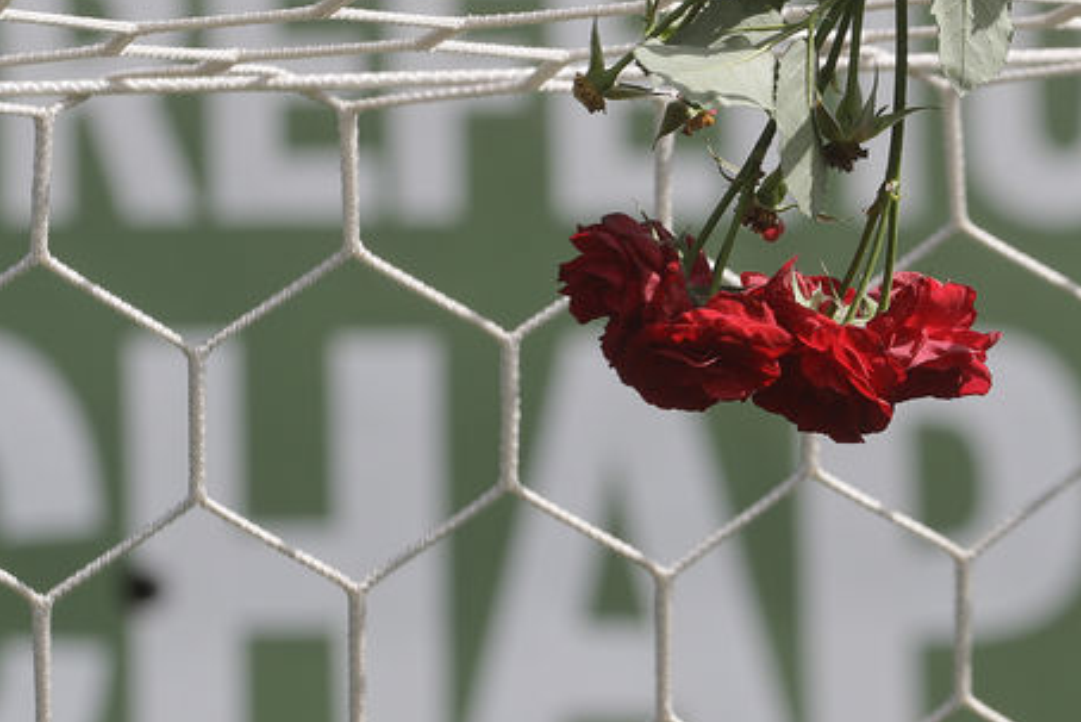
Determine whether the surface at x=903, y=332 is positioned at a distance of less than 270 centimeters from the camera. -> Yep.
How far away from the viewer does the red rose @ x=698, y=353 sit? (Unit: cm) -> 114.6 centimeters.
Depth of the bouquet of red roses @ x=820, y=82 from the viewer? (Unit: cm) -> 122.9 centimeters.
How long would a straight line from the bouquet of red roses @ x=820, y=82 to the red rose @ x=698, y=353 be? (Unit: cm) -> 13.0 centimeters.
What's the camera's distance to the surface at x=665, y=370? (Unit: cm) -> 114.9 centimeters.
